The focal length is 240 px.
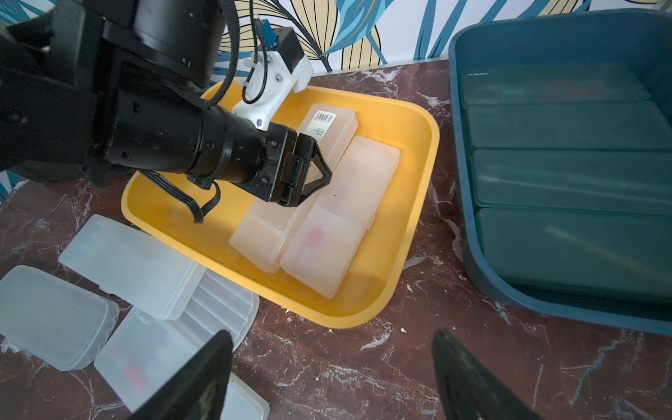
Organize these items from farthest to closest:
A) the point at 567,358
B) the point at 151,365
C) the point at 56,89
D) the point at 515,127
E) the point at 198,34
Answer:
the point at 515,127
the point at 151,365
the point at 567,358
the point at 198,34
the point at 56,89

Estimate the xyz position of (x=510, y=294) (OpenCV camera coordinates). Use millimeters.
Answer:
(135, 61, 176)

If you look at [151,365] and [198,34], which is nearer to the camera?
[198,34]

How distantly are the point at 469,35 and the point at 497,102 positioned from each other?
0.097 metres

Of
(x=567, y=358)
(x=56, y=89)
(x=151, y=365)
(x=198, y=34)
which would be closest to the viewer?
(x=56, y=89)

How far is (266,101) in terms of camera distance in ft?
0.747

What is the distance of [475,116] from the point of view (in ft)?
1.001

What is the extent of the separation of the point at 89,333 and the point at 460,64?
58.8cm

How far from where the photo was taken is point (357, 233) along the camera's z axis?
265mm

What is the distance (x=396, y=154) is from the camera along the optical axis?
0.301 m

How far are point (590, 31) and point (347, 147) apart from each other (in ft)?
1.106

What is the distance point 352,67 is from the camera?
481 millimetres

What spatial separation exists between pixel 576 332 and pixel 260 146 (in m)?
0.331

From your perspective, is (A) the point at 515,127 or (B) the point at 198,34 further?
(A) the point at 515,127

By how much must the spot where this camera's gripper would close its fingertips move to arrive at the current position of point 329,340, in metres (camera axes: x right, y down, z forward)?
(-0.001, 0.081, 0.155)

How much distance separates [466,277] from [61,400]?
0.475 meters

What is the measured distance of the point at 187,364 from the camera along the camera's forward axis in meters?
0.075

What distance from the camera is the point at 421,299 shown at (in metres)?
0.252

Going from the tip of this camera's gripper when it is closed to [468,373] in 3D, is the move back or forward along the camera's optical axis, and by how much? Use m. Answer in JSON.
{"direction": "back", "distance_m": 0.025}

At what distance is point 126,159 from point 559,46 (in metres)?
0.495

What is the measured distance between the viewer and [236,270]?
235 mm

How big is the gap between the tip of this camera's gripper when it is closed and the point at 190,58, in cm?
16.3

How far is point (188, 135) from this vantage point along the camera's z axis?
0.530 ft

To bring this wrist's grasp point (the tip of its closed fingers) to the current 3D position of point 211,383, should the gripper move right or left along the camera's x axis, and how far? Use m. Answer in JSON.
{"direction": "left", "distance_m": 0.041}

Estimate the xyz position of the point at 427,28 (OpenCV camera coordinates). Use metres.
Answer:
(0.173, -0.294, 0.415)

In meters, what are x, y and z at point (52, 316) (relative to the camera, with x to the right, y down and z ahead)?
(-0.358, 0.132, 0.304)

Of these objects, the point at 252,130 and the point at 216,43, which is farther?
the point at 252,130
